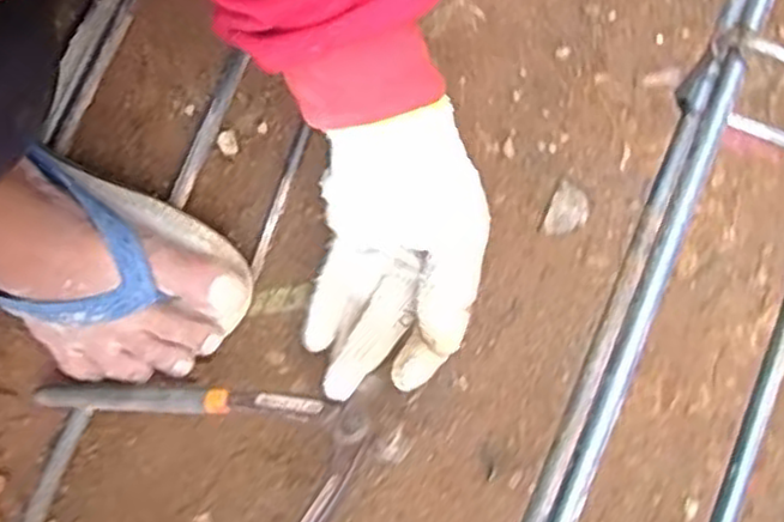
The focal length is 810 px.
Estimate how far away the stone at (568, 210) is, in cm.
49.6
